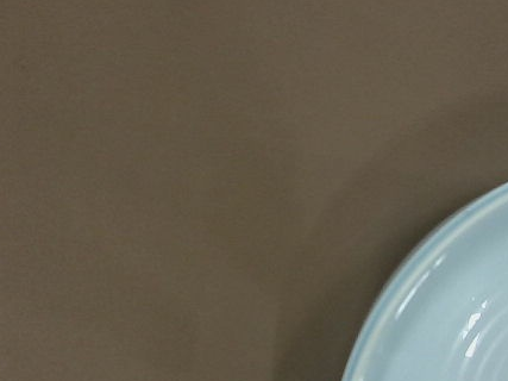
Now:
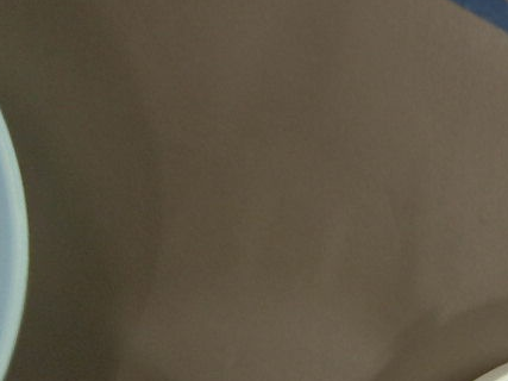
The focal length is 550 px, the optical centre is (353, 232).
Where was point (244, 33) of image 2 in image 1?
out of view
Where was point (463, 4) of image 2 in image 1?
out of view
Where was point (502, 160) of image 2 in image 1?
out of view
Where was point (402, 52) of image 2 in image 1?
out of view
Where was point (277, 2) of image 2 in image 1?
out of view
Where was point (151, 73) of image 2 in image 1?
out of view
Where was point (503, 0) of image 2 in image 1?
out of view
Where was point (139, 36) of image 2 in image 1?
out of view
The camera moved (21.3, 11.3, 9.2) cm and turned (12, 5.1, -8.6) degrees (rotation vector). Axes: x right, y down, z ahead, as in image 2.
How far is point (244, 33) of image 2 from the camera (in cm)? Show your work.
Match in image 1: out of view, so can't triangulate
Depth by eye ~ 15.1 cm
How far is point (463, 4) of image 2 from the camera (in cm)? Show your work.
Match in image 1: out of view, so can't triangulate
Depth by eye ~ 17.1 cm
